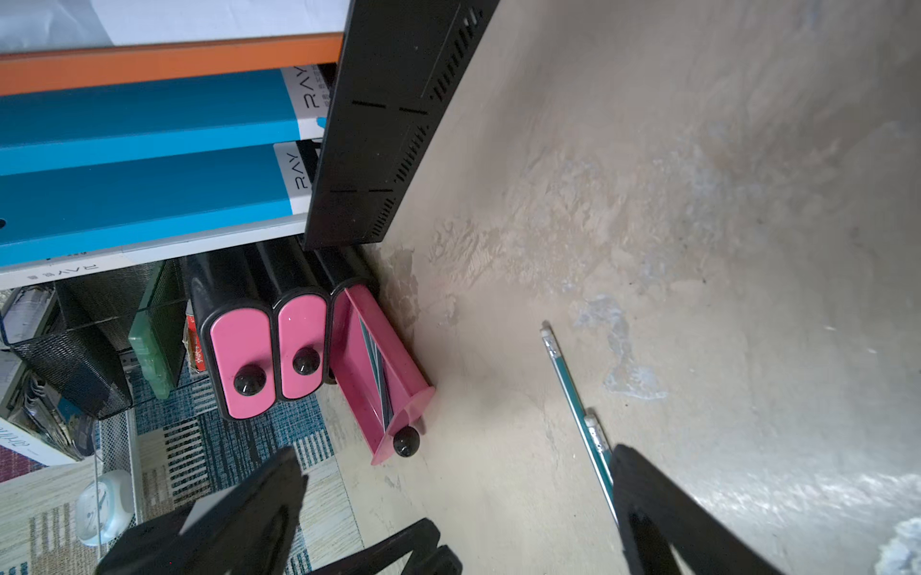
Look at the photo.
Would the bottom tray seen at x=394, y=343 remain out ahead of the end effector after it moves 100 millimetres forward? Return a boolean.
True
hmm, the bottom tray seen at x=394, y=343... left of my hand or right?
Left
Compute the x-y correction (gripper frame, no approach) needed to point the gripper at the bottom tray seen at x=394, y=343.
Left by 69 millimetres, then down by 128 millimetres
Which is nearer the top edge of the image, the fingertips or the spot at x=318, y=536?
The fingertips
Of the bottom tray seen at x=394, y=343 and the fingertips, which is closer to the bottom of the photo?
The fingertips
